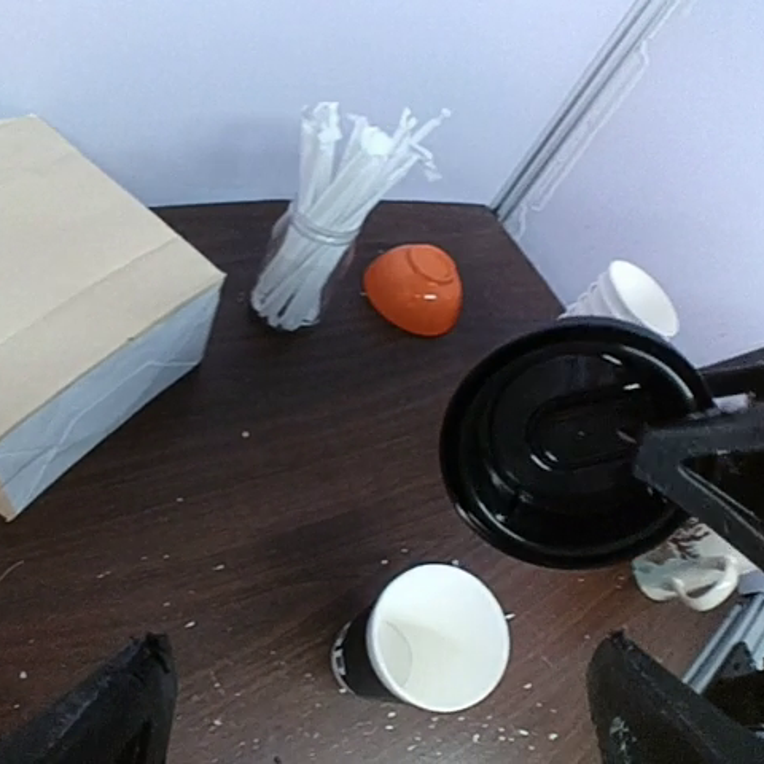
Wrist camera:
Prompt: Vertically in the frame, which direction is the cup from the lid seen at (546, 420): down or up?
Response: Down.

Prompt: If the cup were picked up and set down at the lid, which way would it have moved across the image: left or right?
Response: Right.

Prompt: Quick check: is the orange bowl seen at (413, 282) too wide for fingers that open to 250 mm? True or false?
Response: False.

Prompt: For the lid to end up at the orange bowl seen at (413, 282), does it shift right or left?
Response: Left.

Prompt: The cup is the target. Does the lid need to go farther from the camera or closer to it to reach it? Answer with one word.
Response: Farther.

Prompt: In camera depth, does carrying the cup to the orange bowl seen at (413, 282) take it farther from the lens or closer to the lens?
Response: Farther.

Prompt: Down or up in the picture: which way must the orange bowl seen at (413, 282) go to end up at the cup?
Response: Down.

